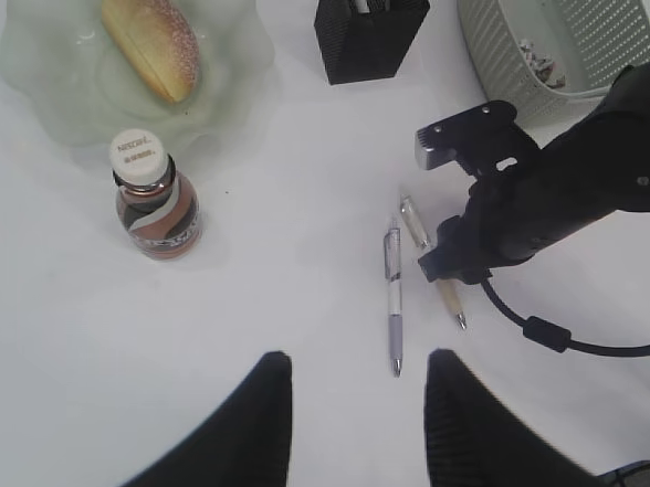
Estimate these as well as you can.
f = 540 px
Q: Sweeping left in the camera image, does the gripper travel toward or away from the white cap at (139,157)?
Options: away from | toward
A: toward
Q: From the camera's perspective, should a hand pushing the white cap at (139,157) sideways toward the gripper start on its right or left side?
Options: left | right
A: left
